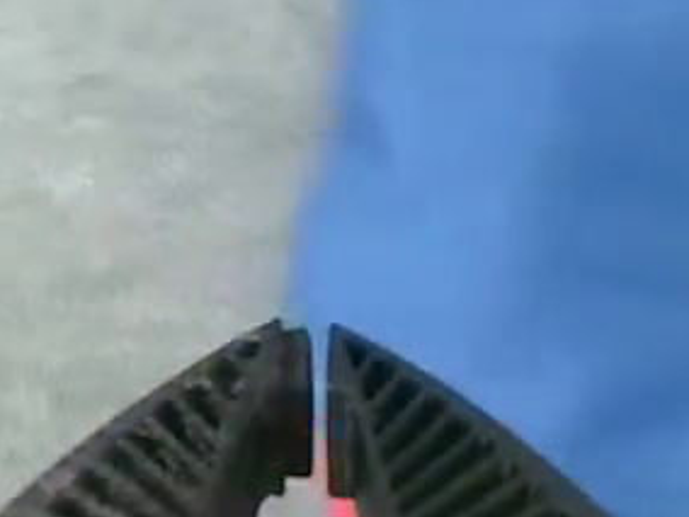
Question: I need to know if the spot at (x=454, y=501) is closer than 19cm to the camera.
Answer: yes

